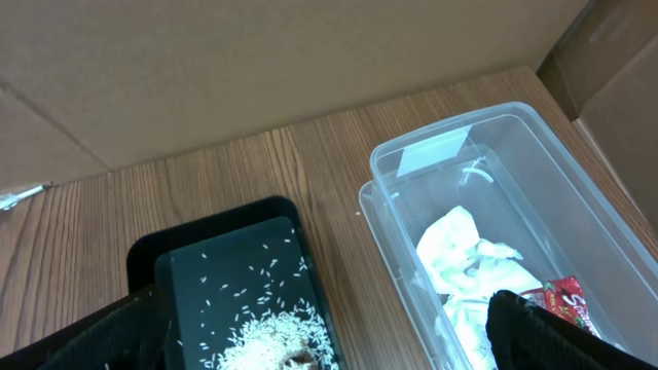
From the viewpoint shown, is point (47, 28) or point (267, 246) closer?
point (47, 28)

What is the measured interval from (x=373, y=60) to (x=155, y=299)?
38.2cm

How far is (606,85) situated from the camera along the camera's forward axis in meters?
0.45

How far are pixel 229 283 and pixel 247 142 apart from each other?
0.19 m

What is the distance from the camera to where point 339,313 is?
366mm

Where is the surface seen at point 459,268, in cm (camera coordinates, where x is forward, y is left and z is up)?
(36.4, -14.0, -9.0)

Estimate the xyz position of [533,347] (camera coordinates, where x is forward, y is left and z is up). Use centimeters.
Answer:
(7.6, -4.6, -3.7)

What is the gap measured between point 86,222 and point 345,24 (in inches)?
15.33

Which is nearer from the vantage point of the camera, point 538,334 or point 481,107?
point 538,334

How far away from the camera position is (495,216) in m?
0.41

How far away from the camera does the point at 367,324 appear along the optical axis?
36.2 cm

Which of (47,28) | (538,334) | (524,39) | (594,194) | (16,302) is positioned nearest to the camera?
(538,334)

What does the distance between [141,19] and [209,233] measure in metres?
0.23

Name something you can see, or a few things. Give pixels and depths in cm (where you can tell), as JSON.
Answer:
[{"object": "clear tub", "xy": [386, 164]}, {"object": "napkin", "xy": [468, 262], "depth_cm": 36.4}]

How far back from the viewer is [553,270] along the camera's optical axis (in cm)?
38.5

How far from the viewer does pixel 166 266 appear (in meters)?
0.39

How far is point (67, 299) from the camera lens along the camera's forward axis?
37.2cm

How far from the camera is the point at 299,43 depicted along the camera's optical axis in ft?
1.15
